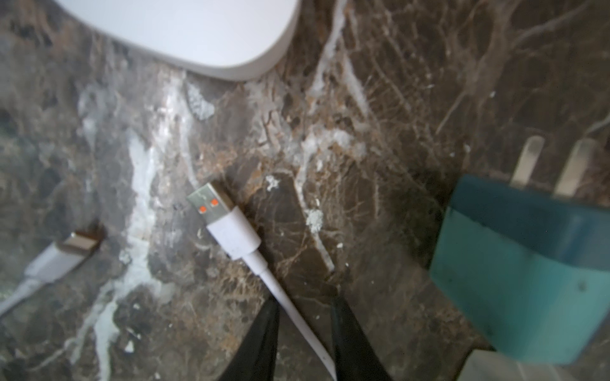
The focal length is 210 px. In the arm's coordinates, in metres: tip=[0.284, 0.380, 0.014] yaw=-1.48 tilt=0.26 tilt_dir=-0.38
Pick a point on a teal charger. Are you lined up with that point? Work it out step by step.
Teal charger: pixel (518, 280)
Spot straight below the gripper: (304, 305)
Offset right in the image ≈ 0.057 m
Offset up in the image ≈ 0.034 m
Image right, in the arm's axes = (cos(yaw), sin(yaw)) = (cos(-1.48), sin(-1.48)) = (0.091, -0.996)
Image up, in the arm's axes = (-sin(yaw), cos(yaw)) = (0.996, 0.091)
Move = offset right · image right + offset up · image up = 0.057 · (0.091, -0.996) + 0.034 · (0.996, 0.091) = (0.039, -0.054) m
Target = tip + move = (0.284, 0.380) + (0.039, -0.054) = (0.323, 0.326) m
Distance to move = √(0.039² + (-0.054)²) = 0.067 m
Lined up (within 0.02 m)? 0.067 ≥ 0.02, so no
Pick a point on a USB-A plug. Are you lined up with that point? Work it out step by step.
USB-A plug: pixel (214, 206)
Spot straight below the gripper: (304, 305)
Offset right in the image ≈ -0.034 m
Offset up in the image ≈ 0.047 m
Image right, in the arm's axes = (cos(yaw), sin(yaw)) = (cos(-1.48), sin(-1.48)) = (0.091, -0.996)
Image up, in the arm's axes = (-sin(yaw), cos(yaw)) = (0.996, 0.091)
Move = offset right · image right + offset up · image up = -0.034 · (0.091, -0.996) + 0.047 · (0.996, 0.091) = (0.044, 0.038) m
Target = tip + move = (0.284, 0.380) + (0.044, 0.038) = (0.328, 0.418) m
Distance to move = √(0.044² + 0.038²) = 0.058 m
Lined up (within 0.02 m)? 0.058 ≥ 0.02, so no
